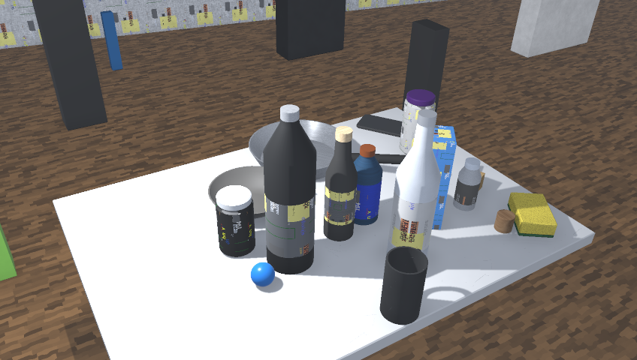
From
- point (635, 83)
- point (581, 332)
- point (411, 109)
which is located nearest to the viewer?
point (411, 109)

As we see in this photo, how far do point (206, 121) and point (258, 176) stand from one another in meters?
1.663

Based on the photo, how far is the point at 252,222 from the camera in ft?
3.345

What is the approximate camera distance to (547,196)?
233.2 cm

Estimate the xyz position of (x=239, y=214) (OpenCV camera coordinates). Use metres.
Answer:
(-0.140, 0.060, 0.985)

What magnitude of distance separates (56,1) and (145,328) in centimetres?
197.9

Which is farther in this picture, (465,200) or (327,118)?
(327,118)

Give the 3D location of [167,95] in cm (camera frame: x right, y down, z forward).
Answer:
(-82.4, -46.0, 304.2)

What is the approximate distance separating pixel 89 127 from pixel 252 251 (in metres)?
1.973

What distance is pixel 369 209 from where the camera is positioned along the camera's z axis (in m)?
1.115

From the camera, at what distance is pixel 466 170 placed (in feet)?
3.757

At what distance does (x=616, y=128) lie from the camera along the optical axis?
9.356 ft

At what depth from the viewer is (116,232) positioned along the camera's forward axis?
1098 mm

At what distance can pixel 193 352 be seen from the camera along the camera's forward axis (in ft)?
2.829

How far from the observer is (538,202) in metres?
1.157

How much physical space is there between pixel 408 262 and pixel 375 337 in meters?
0.133

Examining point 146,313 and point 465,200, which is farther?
point 465,200
